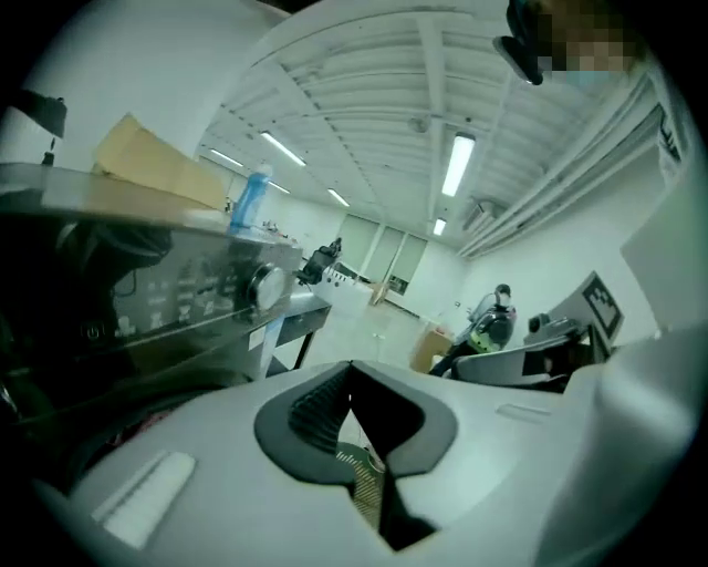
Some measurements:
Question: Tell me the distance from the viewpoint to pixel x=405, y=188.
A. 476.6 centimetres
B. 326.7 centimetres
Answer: B

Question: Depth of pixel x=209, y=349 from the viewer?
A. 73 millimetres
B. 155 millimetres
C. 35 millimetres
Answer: B

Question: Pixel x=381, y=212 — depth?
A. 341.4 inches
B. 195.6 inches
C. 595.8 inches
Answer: B

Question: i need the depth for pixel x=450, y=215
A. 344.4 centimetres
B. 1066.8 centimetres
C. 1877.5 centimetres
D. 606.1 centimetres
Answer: A

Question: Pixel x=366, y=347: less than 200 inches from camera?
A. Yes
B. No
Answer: A

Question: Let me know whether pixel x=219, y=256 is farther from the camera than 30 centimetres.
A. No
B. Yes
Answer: A

